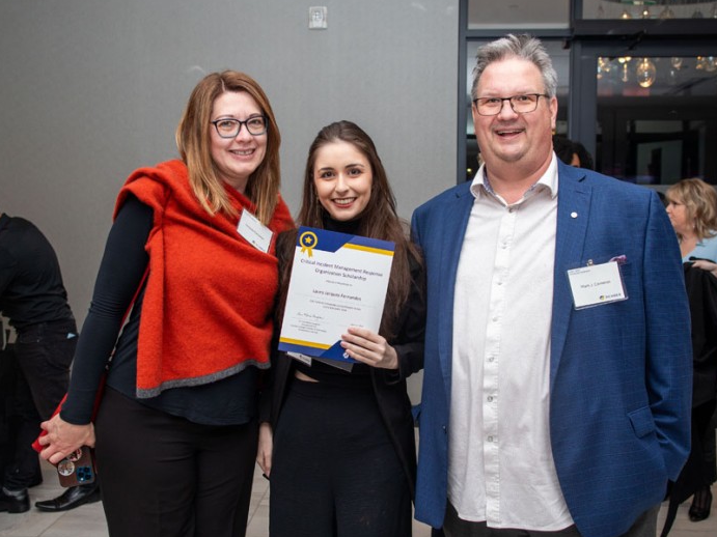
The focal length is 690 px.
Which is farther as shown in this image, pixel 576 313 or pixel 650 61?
pixel 650 61

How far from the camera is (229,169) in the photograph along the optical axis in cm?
184

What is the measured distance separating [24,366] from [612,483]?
3196mm

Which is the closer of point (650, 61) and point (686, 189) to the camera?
point (686, 189)

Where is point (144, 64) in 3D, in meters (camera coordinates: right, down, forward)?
(-1.52, -1.45, 4.89)

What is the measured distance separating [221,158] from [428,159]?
3246 mm

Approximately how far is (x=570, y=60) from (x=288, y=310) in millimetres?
4075

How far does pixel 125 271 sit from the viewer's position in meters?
1.71

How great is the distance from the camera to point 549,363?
1572 millimetres

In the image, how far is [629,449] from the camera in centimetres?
153

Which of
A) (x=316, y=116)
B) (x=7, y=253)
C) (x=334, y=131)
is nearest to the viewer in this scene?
(x=334, y=131)

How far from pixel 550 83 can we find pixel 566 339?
1.98ft

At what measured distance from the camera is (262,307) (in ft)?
6.10

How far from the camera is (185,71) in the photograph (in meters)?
4.88

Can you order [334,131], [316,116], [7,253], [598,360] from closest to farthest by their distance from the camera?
[598,360] < [334,131] < [7,253] < [316,116]

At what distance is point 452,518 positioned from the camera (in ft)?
5.85

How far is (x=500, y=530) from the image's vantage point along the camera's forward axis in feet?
5.51

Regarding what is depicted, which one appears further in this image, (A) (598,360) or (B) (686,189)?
(B) (686,189)

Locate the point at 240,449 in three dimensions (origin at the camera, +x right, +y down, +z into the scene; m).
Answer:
(-0.32, 0.50, 1.89)

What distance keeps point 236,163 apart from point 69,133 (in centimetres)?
368

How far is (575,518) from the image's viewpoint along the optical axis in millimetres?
1553

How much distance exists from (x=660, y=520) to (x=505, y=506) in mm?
2538

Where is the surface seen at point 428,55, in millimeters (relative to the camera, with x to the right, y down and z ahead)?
(483, -1485, 4833)
